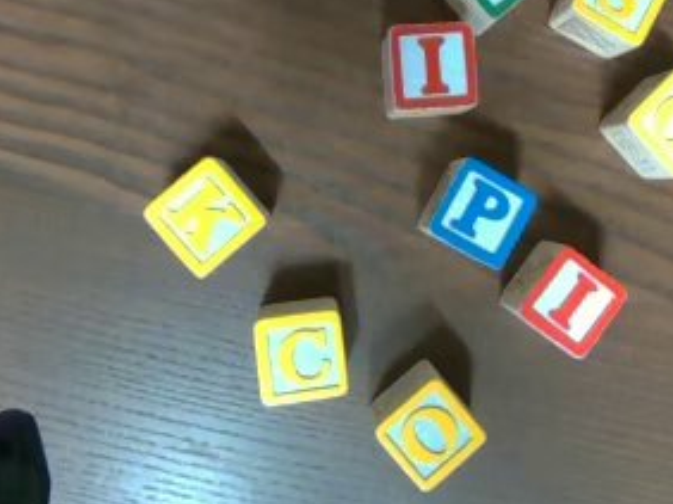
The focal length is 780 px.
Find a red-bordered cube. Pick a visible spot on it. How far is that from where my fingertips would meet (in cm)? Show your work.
Where the fingertips would meet: pixel (408, 459), depth ≈ 9.5 cm
Red-bordered cube: pixel (562, 294), depth ≈ 27.5 cm
Forward = object depth - fingertip depth = 27.5 - 9.5 = 18.0 cm
Right of the fingertips ≈ 5.2 cm
Down from the fingertips ≈ 0.5 cm
Total distance = √(forward² + right² + down²) = √(18.0² + 5.2² + 0.5²) = 18.7 cm
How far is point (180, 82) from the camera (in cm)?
28.8
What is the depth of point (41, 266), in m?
0.281
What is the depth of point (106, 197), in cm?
28.4
